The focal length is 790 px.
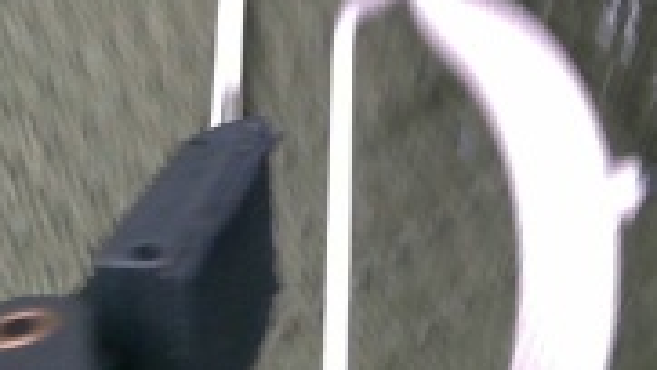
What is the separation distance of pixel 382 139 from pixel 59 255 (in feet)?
0.340

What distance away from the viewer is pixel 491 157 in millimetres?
231

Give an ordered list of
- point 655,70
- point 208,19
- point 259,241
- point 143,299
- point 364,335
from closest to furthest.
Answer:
point 143,299 < point 259,241 < point 655,70 < point 364,335 < point 208,19

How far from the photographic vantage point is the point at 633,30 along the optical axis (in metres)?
0.188

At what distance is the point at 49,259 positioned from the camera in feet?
0.819

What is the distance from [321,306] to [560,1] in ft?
0.359

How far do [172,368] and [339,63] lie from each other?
0.632 ft

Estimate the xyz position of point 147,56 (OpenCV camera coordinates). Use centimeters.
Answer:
(-6.1, -4.4, 27.5)

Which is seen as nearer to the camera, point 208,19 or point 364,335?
point 364,335

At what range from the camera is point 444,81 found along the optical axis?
0.800ft

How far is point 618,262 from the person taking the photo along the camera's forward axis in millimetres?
209

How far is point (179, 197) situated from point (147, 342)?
0.056 ft

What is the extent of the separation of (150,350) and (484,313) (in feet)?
0.502

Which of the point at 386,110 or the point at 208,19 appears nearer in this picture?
the point at 386,110

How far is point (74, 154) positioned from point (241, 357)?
192 millimetres

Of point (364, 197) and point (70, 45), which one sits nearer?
point (364, 197)

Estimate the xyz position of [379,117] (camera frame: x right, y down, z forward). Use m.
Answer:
(0.016, -0.021, 0.244)

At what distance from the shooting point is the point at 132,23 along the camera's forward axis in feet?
0.926

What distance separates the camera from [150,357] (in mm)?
73

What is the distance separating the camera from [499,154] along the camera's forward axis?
231 millimetres

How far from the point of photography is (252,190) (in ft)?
0.291

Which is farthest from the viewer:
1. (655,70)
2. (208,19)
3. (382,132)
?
(208,19)

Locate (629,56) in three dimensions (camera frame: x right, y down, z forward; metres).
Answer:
(0.079, -0.034, 0.197)
